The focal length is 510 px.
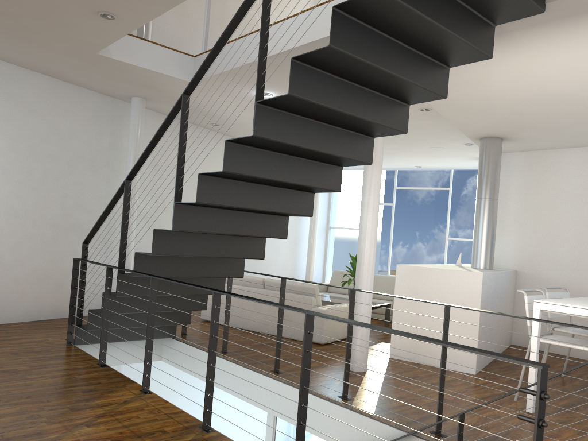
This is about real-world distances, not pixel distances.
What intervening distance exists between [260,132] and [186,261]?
1476 mm

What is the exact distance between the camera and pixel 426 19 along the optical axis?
2208 mm

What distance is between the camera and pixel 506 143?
548cm

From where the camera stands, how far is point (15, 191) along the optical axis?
477 centimetres

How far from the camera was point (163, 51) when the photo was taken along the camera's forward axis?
4.61 meters

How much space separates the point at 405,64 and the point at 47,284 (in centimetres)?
420

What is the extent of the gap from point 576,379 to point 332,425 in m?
2.41

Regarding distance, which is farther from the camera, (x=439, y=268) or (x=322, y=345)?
(x=322, y=345)

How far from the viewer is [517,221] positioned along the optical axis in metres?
5.81

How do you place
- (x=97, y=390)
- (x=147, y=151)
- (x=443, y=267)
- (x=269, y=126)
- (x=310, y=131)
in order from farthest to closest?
1. (x=443, y=267)
2. (x=147, y=151)
3. (x=97, y=390)
4. (x=310, y=131)
5. (x=269, y=126)

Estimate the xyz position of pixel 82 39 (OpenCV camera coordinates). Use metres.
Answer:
(-1.62, -1.49, 3.91)

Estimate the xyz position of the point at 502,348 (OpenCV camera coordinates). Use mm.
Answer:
(2143, 1184, 5241)

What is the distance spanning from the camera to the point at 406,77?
99.1 inches

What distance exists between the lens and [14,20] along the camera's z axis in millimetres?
3637

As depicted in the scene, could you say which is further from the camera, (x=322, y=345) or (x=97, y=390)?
(x=322, y=345)

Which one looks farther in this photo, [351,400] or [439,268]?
[439,268]

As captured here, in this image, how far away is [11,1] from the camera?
3.32 meters

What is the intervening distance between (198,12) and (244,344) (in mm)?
4455

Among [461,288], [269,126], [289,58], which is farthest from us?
[461,288]

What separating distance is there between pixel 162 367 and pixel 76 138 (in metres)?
2.96

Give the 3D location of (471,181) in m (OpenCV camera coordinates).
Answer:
(3.01, -0.89, 8.62)

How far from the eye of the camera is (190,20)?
6.55 metres

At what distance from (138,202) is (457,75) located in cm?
396
